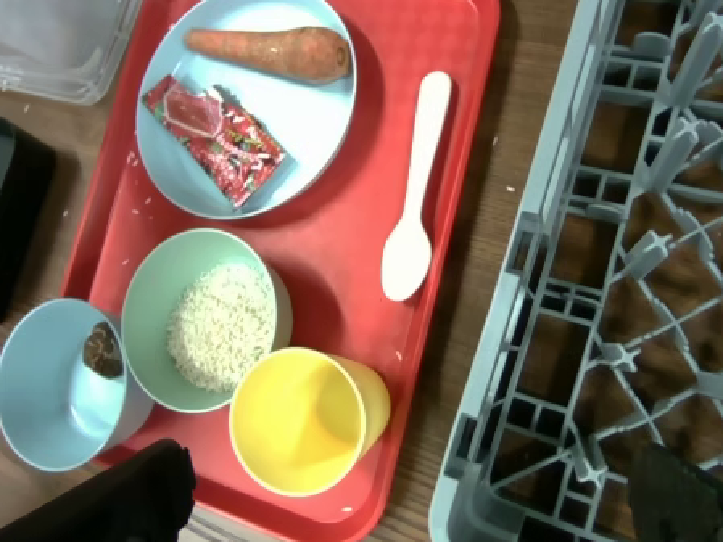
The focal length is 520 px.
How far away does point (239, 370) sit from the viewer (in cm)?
37.1

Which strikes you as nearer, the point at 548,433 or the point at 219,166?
the point at 548,433

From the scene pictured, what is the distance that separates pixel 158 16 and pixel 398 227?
0.291 metres

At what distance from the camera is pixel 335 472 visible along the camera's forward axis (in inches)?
11.07

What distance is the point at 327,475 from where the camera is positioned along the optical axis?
0.279 metres

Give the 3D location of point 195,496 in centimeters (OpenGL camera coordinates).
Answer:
(-11.5, -15.7, -37.2)

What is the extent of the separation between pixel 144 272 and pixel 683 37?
1.227 feet

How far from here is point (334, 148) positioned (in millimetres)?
370

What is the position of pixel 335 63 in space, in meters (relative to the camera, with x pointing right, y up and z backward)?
(-0.017, 0.143, -0.363)

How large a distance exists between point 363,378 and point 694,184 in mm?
223

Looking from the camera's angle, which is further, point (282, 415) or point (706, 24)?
point (282, 415)

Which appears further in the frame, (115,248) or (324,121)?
(115,248)

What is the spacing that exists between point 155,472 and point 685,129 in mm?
240

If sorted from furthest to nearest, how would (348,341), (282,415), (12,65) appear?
(12,65) → (348,341) → (282,415)

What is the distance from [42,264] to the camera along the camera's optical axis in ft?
1.537

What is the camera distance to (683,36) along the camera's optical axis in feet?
0.961

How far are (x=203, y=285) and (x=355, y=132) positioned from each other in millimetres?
156

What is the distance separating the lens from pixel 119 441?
38.4 cm

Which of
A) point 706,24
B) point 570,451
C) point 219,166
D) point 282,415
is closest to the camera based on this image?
point 706,24

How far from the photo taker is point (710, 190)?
283 mm

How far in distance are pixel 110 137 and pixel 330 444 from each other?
1.008 feet

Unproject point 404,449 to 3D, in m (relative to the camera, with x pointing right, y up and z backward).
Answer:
(0.028, -0.115, -0.334)

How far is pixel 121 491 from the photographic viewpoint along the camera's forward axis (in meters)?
0.076
